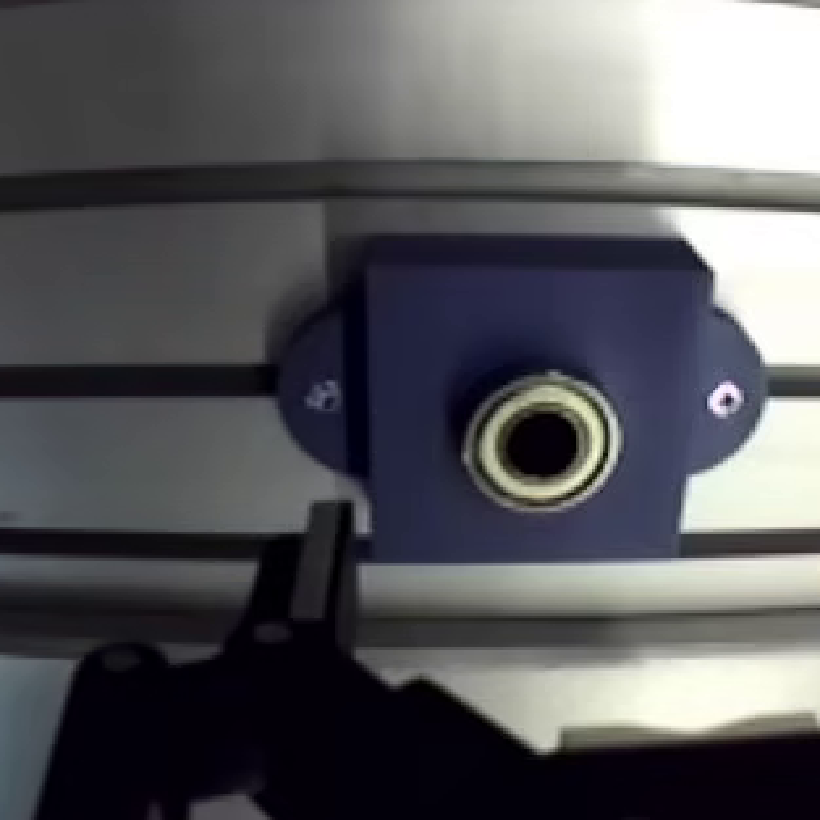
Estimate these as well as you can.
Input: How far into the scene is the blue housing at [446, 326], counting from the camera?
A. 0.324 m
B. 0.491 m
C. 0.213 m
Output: C.
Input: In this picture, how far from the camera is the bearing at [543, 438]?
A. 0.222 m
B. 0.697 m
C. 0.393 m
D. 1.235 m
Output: A.
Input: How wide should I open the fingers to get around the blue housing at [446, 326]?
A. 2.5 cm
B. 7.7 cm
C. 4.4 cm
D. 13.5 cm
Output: B.
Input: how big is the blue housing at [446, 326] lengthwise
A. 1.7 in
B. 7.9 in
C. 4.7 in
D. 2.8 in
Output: C.
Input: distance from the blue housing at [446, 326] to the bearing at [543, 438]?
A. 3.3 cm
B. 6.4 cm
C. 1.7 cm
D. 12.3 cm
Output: A.
